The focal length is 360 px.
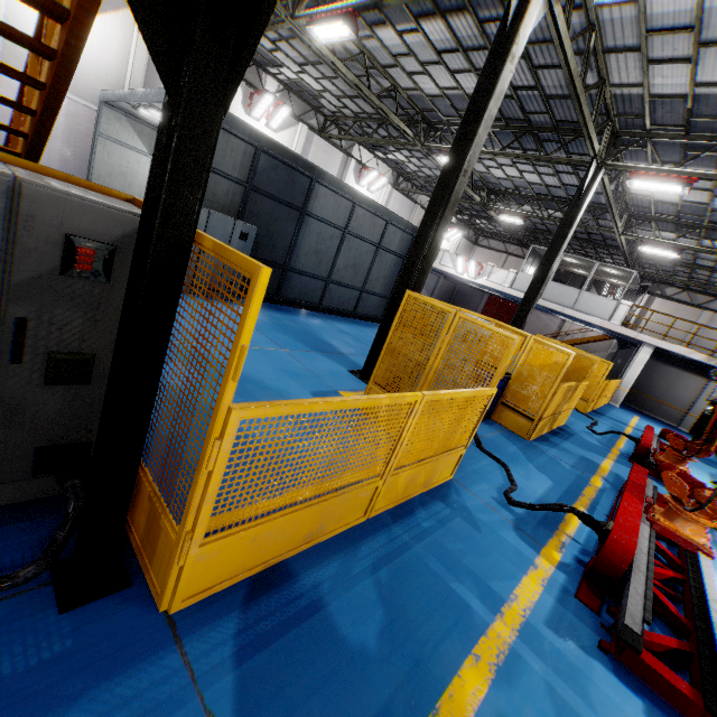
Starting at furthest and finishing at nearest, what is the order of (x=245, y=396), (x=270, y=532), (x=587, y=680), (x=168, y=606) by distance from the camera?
(x=245, y=396), (x=587, y=680), (x=270, y=532), (x=168, y=606)

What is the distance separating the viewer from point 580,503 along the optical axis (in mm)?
6141

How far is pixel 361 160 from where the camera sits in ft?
78.0

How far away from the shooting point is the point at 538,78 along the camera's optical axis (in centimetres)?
1074

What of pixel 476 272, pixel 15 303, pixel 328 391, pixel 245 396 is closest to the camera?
pixel 15 303

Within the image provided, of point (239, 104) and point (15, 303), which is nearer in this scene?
point (15, 303)

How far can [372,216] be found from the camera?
13.6 metres

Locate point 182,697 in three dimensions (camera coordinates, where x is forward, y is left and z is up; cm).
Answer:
(192, 94, -181)

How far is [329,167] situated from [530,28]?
58.1ft

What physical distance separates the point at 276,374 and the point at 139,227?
16.1 feet

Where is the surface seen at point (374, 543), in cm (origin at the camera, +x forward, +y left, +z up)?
(348, -16, -180)

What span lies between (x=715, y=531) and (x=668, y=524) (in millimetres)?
3395

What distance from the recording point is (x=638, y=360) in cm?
1972

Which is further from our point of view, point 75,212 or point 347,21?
point 347,21

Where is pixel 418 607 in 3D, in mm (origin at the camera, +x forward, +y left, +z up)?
(2984, -499, -2075)

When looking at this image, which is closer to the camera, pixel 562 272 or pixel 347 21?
pixel 347 21

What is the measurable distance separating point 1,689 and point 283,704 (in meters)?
1.38

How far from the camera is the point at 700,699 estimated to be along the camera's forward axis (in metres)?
2.89

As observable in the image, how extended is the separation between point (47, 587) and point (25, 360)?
54.4 inches

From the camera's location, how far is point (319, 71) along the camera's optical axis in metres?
15.6

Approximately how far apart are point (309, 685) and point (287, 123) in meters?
22.9

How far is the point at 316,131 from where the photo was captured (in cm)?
2075

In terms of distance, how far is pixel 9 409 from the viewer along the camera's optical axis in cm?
227
